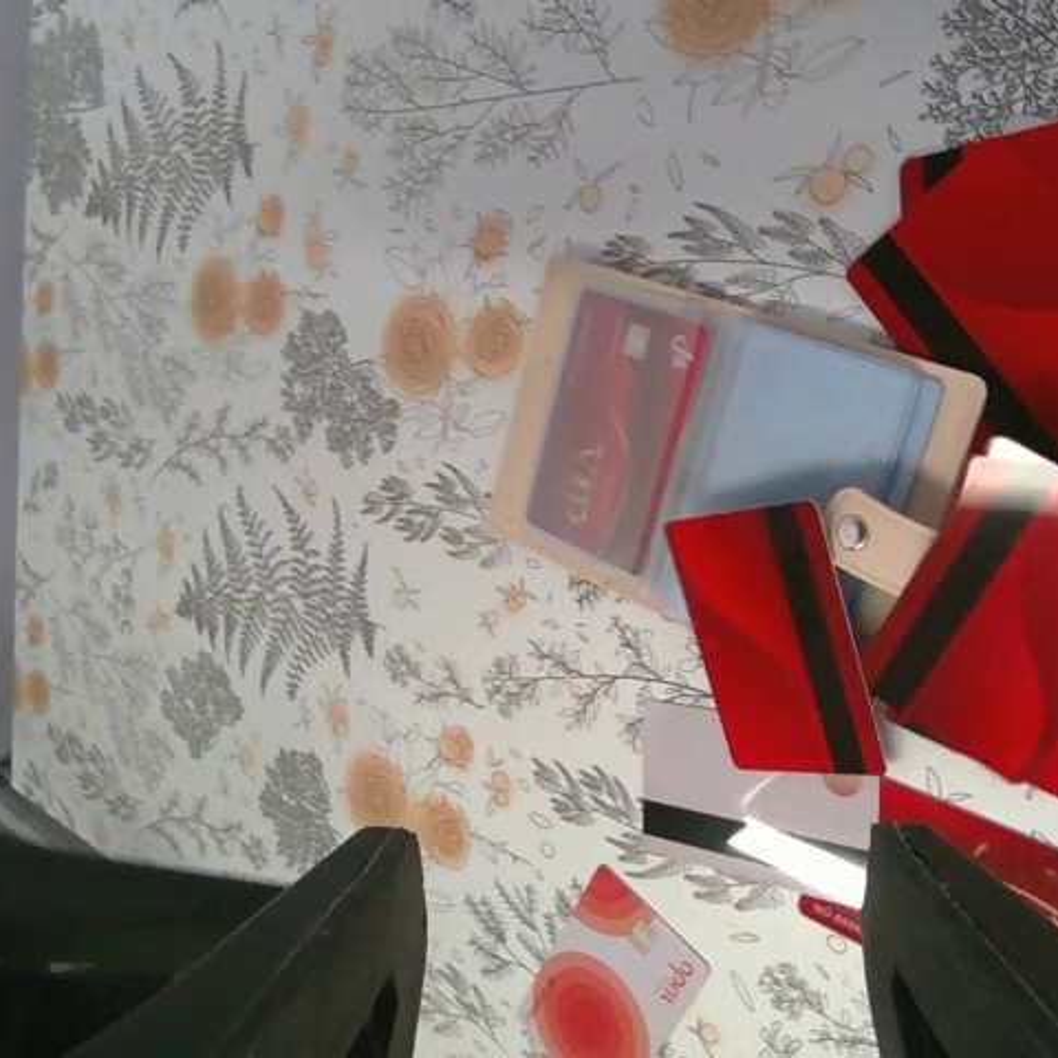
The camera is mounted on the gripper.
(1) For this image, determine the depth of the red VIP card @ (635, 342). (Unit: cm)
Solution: 31.3
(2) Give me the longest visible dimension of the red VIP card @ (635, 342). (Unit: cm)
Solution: 8.4
